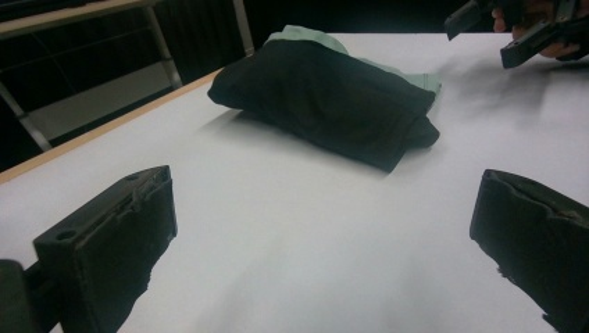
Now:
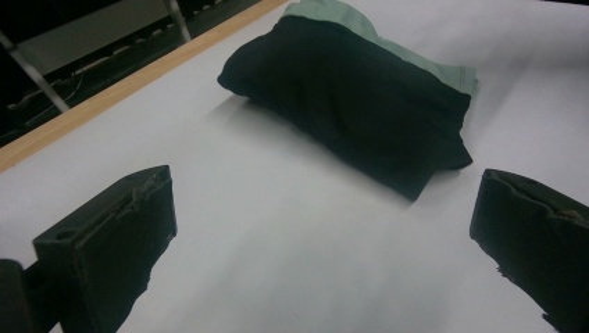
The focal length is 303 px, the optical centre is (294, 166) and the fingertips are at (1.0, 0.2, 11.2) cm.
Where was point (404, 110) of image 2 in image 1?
[373, 96]
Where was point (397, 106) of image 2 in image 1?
[367, 93]
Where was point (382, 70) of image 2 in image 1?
[353, 71]
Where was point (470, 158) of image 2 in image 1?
[437, 131]
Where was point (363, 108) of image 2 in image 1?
[336, 97]
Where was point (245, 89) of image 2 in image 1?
[232, 98]
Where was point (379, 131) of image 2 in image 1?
[352, 112]
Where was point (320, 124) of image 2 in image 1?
[299, 114]
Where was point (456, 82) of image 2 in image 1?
[421, 84]
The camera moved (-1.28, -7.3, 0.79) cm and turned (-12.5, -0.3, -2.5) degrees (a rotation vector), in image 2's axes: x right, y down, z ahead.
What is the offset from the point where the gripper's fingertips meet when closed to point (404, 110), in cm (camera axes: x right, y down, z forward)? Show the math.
Match in image 1: (373, 96)
Lens distortion: small
Without the rotation = (373, 96) rotated by (12.5, 0.3, 2.5) degrees = (386, 25)
Shift in y = 25 - 110 = -85 px
Pixels from centre = 25 - 166 = -141 px
Depth = (focal length · move down - pixels from centre · move ahead) / shift = (303 · (-7.3) - (-141) · 0.79) / (-85) = (-2211.9 - (-111.39)) / (-85) = -2100.51 / (-85) = 24.7 cm
Right of the camera = (x - centre x) · depth / focal length = (404 - 294) · 24.7 / 303 = 9.0 cm
Down from the camera = (y - centre y) · depth / focal length = (110 - 166) · 24.7 / 303 = -4.6 cm
From the fingertips = (right, down, depth) - fingertips = (9.0, -4.6, 24.7) - (1.0, 0.2, 11.2) = (8.0, -4.8, 13.5) cm
Between the fingers? no
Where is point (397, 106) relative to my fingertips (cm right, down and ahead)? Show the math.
Match in image 1: (367, 93)
Lens distortion: small
Without the rotation = (367, 93) rotated by (12.5, 0.3, 2.5) degrees = (380, 21)
Shift in y = 21 - 106 = -85 px
Pixels from centre = 21 - 166 = -145 px
Depth = (focal length · move down - pixels from centre · move ahead) / shift = (303 · (-7.3) - (-145) · 0.79) / (-85) = (-2211.9 - (-114.55)) / (-85) = -2097.35 / (-85) = 24.7 cm
Right of the camera ≈ 8.5 cm
Down from the camera ≈ -5.0 cm
From the fingertips = (right, down, depth) - fingertips = (8.5, -5.0, 24.7) - (1.0, 0.2, 11.2) = (7.5, -5.2, 13.5) cm
Between the fingers? no
